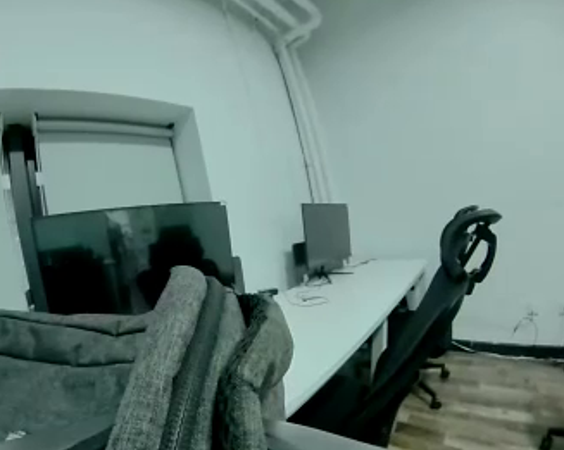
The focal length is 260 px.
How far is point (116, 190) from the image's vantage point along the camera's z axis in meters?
1.02

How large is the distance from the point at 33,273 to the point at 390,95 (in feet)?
8.35

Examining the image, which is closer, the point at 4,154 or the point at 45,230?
the point at 45,230

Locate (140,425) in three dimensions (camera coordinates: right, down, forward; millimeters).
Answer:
(-35, 55, 50)

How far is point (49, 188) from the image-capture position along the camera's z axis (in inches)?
30.51

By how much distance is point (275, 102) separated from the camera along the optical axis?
198.2 centimetres

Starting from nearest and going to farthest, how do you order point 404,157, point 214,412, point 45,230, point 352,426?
point 214,412
point 45,230
point 352,426
point 404,157

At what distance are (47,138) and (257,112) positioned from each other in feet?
4.14

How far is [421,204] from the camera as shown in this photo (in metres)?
2.07

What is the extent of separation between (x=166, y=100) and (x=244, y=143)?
0.52m

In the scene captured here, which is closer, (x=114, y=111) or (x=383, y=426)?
(x=383, y=426)

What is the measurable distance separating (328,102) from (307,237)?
143.8cm

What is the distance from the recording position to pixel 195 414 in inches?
2.46

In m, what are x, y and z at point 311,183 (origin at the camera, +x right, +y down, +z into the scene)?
(0.229, -0.319, 2.152)

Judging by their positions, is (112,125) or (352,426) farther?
(112,125)

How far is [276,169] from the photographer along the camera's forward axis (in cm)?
177.9

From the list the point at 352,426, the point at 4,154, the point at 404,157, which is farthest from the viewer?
the point at 404,157

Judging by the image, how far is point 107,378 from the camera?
0.16m

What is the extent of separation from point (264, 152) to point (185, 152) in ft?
1.81

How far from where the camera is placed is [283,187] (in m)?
1.81

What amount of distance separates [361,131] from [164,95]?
63.02 inches

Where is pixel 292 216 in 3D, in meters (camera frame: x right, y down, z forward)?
(0.070, -0.058, 1.832)

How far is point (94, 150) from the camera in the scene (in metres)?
0.97
